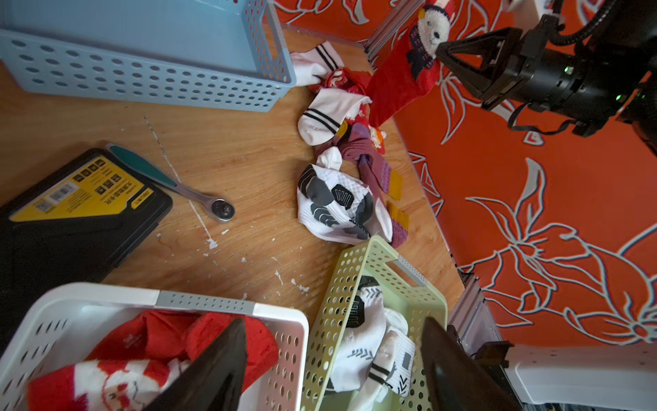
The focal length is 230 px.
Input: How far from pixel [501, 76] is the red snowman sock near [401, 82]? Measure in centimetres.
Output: 14.3 cm
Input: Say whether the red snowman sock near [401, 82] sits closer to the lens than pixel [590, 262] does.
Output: Yes
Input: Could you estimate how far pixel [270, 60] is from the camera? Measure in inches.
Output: 15.0 in
